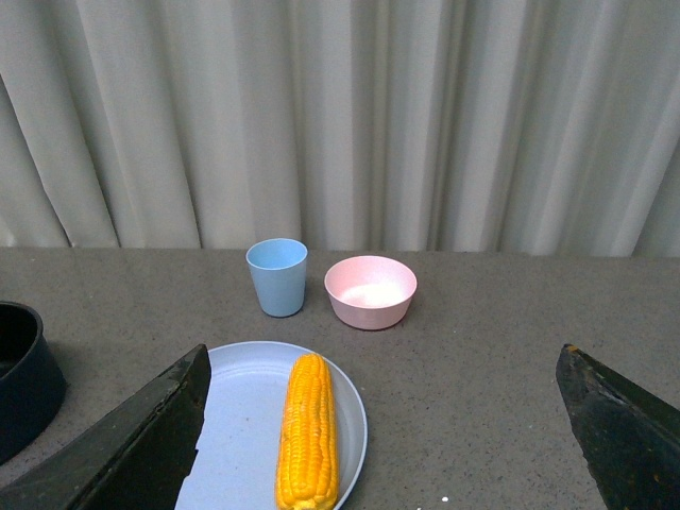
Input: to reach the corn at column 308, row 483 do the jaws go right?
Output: no
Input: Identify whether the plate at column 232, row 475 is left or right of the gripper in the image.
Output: left
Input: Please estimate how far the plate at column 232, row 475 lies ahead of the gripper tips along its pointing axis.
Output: 5.7 inches
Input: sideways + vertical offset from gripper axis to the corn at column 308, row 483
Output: 1.2 inches left and 8.9 inches down
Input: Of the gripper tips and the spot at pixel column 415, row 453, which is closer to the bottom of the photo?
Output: the spot at pixel column 415, row 453
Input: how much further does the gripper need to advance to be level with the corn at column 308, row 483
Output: 4.2 inches
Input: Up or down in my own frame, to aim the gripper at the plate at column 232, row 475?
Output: down
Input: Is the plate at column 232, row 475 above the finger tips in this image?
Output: no
